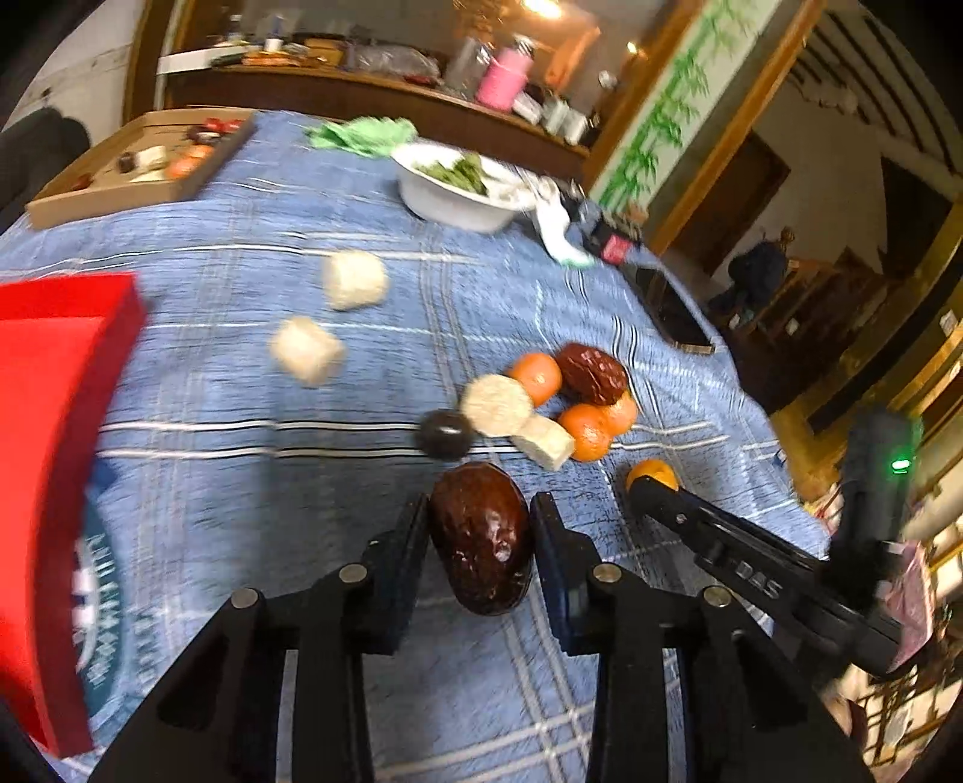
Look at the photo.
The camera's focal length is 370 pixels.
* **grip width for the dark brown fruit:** 1.1 inches
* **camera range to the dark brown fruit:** 3.9 inches
